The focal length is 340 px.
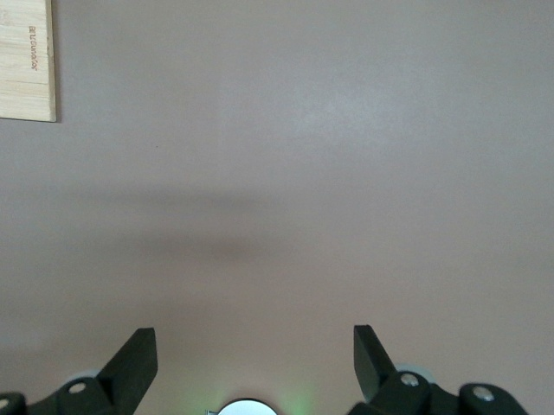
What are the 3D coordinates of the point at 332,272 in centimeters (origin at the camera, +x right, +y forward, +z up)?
(10.4, 65.2, -12.4)

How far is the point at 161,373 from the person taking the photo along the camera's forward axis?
693 millimetres

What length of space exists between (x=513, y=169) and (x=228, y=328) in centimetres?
62.5

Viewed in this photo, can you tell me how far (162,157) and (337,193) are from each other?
1.082 ft

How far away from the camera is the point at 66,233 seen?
0.642 meters

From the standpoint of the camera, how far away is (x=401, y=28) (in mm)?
571

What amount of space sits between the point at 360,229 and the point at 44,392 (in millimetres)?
742

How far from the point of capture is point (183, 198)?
62.9 cm

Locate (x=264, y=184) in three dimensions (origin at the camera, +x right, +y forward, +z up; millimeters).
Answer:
(-27, 623, 45)

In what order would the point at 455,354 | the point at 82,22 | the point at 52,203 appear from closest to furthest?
the point at 82,22
the point at 52,203
the point at 455,354

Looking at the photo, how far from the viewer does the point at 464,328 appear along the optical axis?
0.670m

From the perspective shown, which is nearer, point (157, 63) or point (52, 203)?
point (157, 63)

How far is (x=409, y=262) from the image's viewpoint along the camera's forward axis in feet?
2.122

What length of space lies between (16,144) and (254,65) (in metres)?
0.463

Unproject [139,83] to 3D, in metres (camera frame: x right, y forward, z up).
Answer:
(-0.248, 0.593, 0.224)

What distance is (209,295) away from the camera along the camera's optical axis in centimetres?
66.2

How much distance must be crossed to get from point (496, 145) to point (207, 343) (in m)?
0.673

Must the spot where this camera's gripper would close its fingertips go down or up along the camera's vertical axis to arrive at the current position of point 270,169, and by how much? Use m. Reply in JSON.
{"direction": "up", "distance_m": 0.132}

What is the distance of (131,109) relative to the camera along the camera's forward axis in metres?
0.601

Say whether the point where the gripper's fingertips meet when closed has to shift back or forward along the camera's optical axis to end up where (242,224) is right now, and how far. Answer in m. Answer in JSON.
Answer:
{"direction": "forward", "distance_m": 0.473}

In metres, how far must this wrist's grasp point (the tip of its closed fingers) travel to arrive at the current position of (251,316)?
0.530

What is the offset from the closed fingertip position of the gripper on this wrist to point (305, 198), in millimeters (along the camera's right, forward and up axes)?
(61, 463, 79)

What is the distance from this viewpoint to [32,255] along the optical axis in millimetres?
650

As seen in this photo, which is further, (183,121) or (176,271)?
(176,271)

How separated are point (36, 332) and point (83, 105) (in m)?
0.469

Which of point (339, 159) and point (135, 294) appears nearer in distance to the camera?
point (339, 159)

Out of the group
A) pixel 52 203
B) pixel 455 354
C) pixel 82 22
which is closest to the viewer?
pixel 82 22
